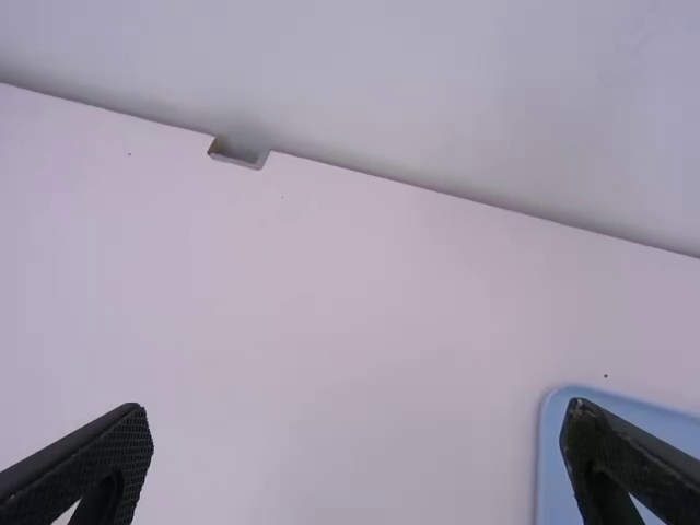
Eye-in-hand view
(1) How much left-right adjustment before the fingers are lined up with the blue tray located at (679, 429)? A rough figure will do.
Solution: 0.29 m to the right
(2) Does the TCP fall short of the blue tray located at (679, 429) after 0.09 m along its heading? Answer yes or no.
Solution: yes
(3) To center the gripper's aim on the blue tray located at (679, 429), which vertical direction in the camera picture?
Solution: down
